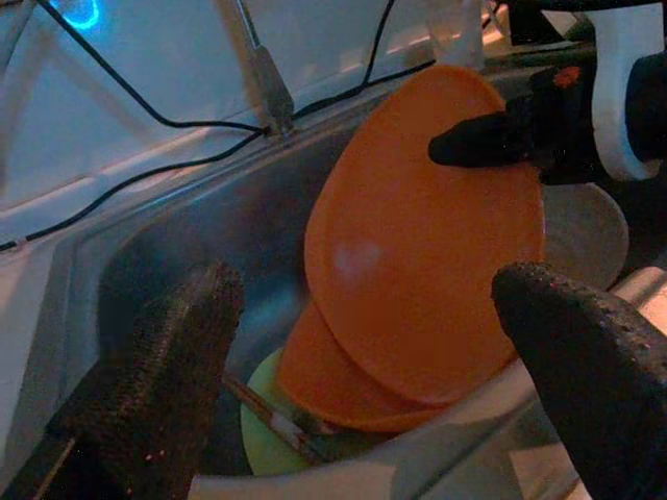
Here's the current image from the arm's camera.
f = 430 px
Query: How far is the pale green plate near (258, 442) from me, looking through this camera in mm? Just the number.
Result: 335
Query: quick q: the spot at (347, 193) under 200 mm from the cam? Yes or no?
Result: no
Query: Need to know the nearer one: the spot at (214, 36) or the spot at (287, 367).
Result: spot at (287, 367)
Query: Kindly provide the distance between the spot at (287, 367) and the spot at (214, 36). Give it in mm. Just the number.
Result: 361
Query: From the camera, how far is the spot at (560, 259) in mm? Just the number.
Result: 394
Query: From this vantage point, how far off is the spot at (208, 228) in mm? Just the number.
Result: 418
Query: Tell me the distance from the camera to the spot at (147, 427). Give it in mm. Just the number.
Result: 61
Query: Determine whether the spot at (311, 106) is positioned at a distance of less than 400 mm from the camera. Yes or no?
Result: no
